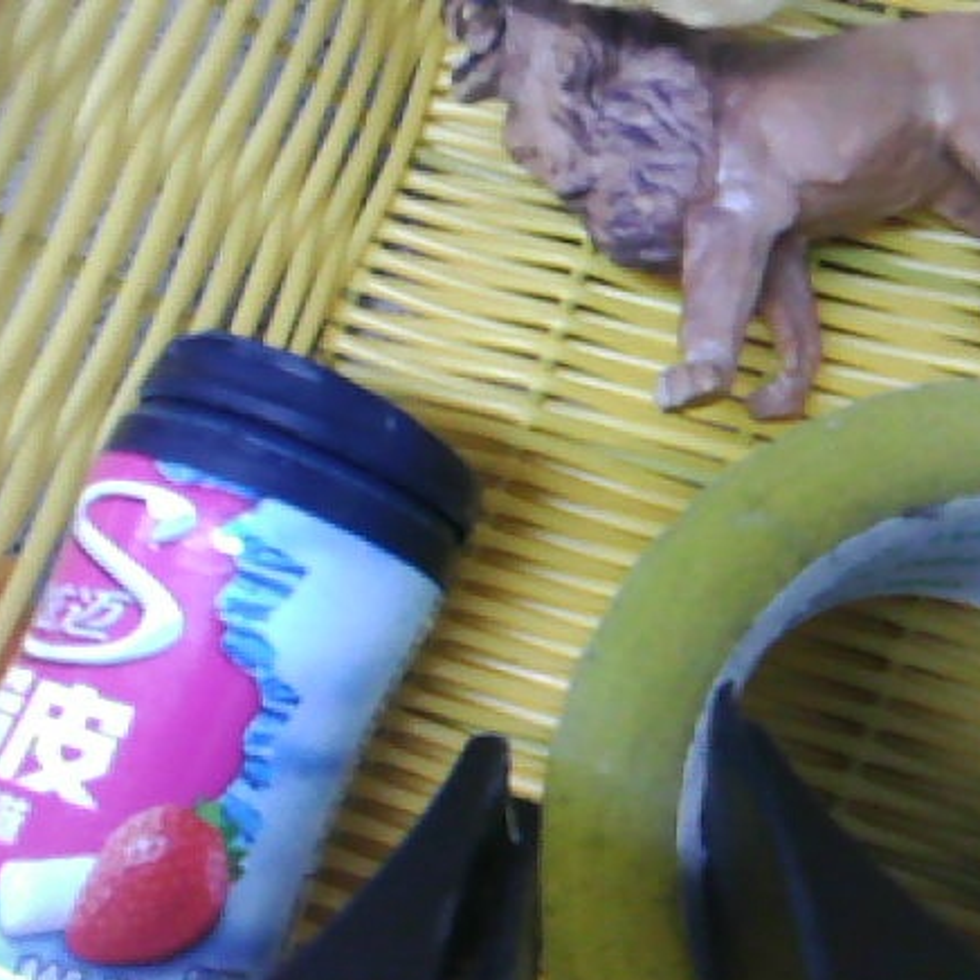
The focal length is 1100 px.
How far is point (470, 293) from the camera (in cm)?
18.6
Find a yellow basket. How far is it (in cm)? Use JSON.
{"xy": [151, 169], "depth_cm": 15.8}
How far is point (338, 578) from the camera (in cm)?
13.3
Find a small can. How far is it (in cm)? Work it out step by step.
Location: (102, 870)
Endpoints: (31, 623), (344, 786)
Apparent span = sqrt((344 - 31)^2 + (786 - 623)^2) = 353 px
Real span: about 4.2 cm
Depth = focal length * real span / apparent span = 1100 * 4.2 / 353 = 13.1 cm
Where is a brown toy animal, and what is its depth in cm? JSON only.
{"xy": [706, 156], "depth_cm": 16.0}
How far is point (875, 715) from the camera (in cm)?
16.9
